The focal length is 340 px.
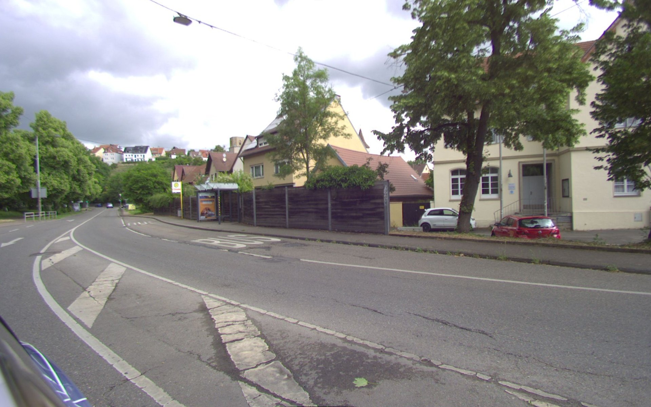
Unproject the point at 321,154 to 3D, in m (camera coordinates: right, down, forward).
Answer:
(0.05, -2.39, 17.51)

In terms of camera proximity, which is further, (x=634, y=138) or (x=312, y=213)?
(x=312, y=213)

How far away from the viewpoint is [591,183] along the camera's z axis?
19.1 metres

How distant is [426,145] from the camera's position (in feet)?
47.1

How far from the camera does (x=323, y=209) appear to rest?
1538cm

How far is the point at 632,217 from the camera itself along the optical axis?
18389mm

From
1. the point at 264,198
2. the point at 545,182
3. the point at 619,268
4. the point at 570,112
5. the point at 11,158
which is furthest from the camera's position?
the point at 11,158

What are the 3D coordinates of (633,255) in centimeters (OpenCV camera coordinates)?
(696, 115, 753)

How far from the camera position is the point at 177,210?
3554cm

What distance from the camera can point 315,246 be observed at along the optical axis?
466 inches

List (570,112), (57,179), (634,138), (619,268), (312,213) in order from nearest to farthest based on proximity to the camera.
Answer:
(619,268), (634,138), (570,112), (312,213), (57,179)

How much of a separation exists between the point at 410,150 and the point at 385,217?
4.64 meters

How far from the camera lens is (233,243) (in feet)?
44.2

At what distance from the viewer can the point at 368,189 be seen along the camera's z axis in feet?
44.4

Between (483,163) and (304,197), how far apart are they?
7.86 meters

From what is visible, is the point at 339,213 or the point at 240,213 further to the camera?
the point at 240,213

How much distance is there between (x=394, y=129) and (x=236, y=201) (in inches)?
523

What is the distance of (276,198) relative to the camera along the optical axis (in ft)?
58.8

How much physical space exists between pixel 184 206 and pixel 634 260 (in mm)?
31244

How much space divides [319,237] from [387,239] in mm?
2820

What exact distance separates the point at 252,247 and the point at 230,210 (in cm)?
1298

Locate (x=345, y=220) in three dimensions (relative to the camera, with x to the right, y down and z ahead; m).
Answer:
(1.07, 0.75, 14.50)
